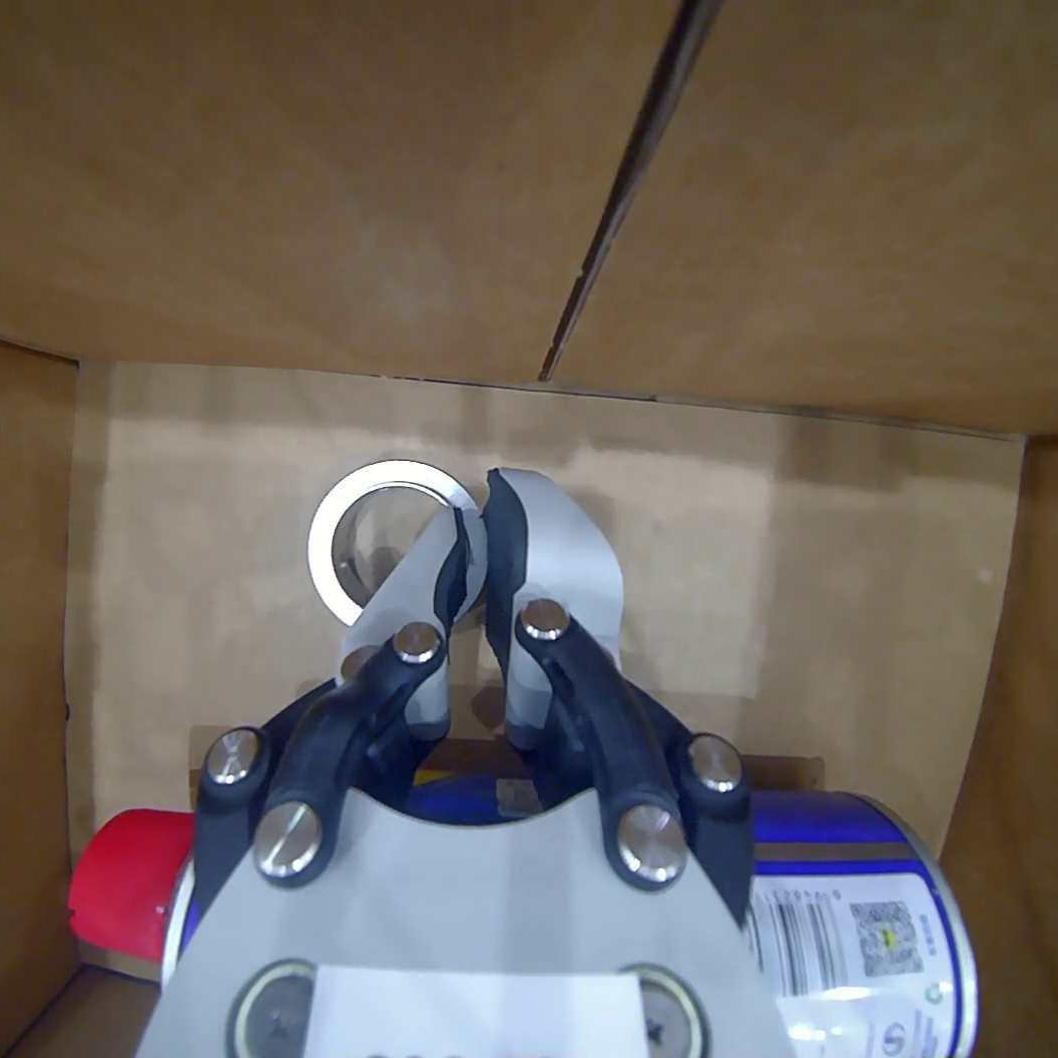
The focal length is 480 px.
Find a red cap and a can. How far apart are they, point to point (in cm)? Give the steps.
Red cap: at (118, 883), depth: about 10.2 cm
Can: at (868, 904), depth: about 8.3 cm
Difference in the image plane: about 16.0 cm
Depth difference = 10.2 - 8.3 = 1.9 cm
Total distance = sqrt(difference in the image plane^2 + depth difference^2) = sqrt(16.0^2 + 1.9^2) = 16.1 cm
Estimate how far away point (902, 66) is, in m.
0.027
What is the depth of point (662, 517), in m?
0.136
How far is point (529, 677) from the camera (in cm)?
8.6
